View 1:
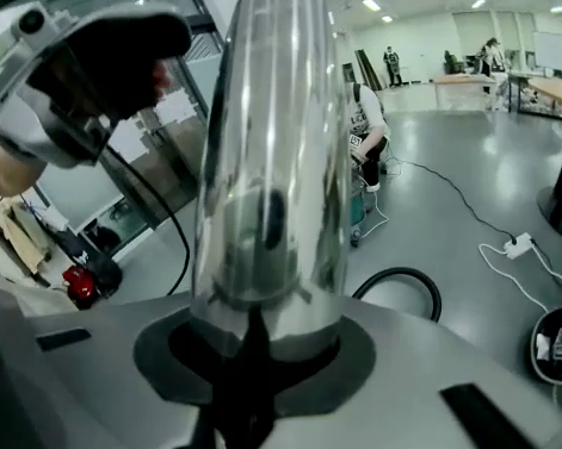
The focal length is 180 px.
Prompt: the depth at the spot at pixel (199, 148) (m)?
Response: 2.51 m

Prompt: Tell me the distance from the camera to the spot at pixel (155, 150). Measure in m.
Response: 2.04 m

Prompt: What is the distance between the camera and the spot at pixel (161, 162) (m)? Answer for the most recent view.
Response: 2.16 m

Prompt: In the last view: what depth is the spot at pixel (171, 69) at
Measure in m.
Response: 1.76 m

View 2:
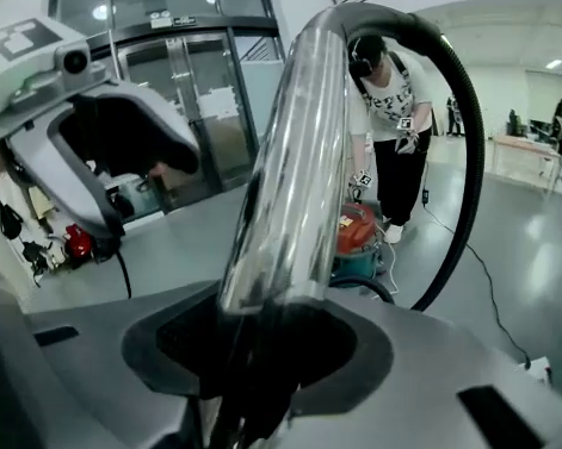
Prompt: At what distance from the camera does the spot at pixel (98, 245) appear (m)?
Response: 1.52 m

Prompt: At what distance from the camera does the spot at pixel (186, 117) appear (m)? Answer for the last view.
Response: 2.02 m

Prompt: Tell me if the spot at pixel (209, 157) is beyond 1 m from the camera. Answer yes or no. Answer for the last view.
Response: yes

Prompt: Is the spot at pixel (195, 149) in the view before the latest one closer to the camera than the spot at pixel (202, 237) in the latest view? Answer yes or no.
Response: no

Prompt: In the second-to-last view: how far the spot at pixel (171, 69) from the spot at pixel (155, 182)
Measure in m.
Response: 1.77 m

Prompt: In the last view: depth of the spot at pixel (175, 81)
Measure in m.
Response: 1.73 m

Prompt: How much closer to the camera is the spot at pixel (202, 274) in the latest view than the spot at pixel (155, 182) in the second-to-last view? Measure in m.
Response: 0.89 m

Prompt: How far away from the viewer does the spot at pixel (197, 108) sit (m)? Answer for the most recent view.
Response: 2.06 m

